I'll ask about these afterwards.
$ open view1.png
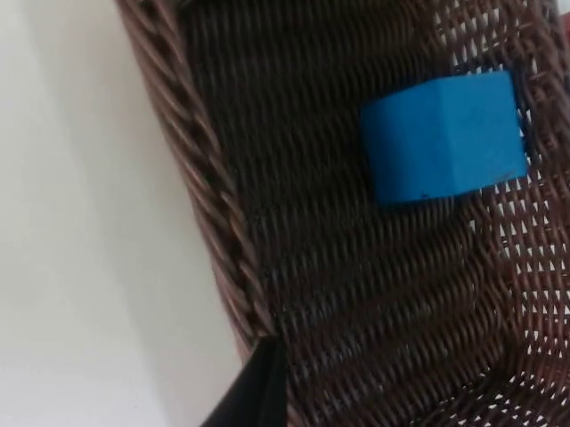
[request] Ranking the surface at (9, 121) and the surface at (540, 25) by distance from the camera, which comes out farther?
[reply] surface at (540, 25)
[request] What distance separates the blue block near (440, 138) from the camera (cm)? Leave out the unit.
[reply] 22.9
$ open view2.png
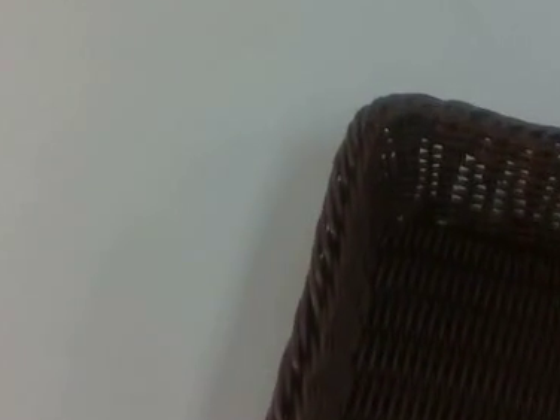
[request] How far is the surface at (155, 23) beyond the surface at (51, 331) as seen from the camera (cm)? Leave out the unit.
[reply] 10.4
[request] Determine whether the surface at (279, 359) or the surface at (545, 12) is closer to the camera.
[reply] surface at (279, 359)
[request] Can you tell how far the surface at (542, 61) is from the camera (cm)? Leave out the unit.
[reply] 56.0
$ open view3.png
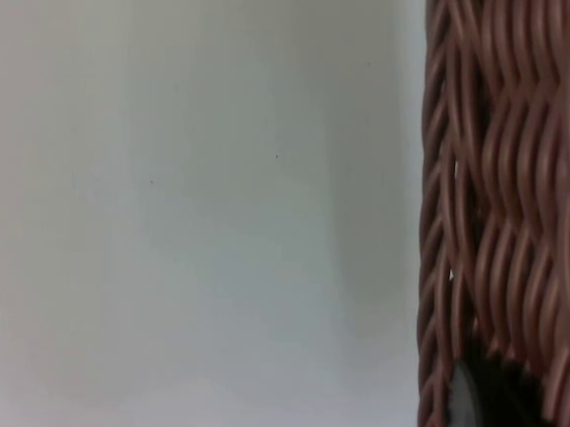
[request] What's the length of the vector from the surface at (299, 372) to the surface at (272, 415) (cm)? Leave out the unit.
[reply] 2.4
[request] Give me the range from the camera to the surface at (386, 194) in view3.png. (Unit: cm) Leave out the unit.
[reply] 31.5
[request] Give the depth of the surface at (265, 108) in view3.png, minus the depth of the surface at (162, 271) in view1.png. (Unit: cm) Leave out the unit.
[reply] 3.7
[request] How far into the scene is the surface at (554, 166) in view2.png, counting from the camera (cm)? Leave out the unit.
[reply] 45.0
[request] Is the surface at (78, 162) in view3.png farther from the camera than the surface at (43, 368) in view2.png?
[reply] no
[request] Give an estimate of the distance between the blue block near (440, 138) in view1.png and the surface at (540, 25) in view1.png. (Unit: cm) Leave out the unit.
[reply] 8.2
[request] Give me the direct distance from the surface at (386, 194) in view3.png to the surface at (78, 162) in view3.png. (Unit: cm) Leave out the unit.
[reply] 15.4
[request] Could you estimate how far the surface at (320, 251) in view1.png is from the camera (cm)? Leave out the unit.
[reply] 26.3
